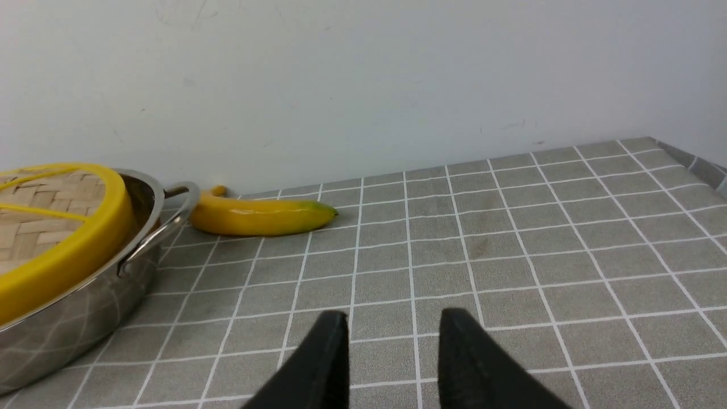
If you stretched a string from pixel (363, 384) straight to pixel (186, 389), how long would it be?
They're about 12.1 cm apart.
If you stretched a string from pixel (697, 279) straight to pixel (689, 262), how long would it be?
They're about 1.9 cm apart.
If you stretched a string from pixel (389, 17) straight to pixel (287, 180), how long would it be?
They're about 21.3 cm apart.
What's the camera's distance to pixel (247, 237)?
About 50.6 cm.
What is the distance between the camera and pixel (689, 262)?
It's about 37.5 cm away.
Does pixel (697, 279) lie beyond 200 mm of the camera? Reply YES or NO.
YES
